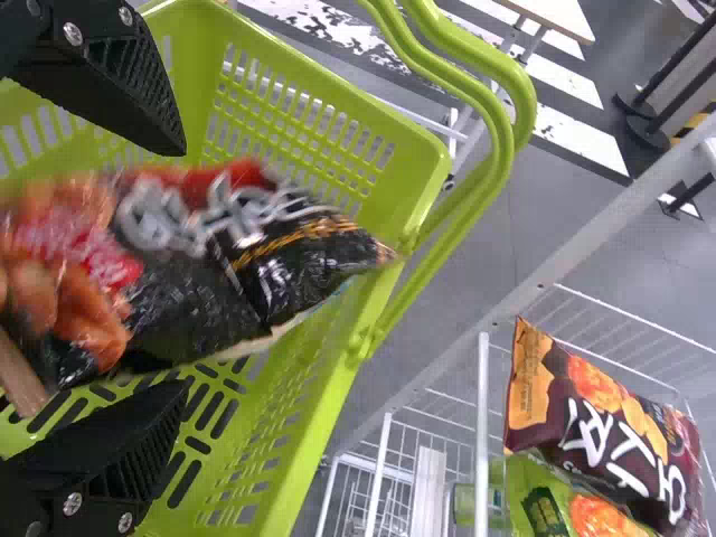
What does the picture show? A gripper's two black jaws are near a blurry snack bag over a green plastic basket, with more snack bags in a white wire basket to the right.
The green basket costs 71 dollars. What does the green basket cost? 71 dollars
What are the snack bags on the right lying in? They are lying in a white wire basket.
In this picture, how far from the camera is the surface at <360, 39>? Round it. ~2.23 m
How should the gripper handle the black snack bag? Grip it gently so the packaging doesn't burst and the contents aren't crushed.
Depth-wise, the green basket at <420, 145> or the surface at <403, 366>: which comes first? the green basket at <420, 145>
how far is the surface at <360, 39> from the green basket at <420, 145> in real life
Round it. ~2.14 m
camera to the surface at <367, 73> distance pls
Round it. ~2.07 m
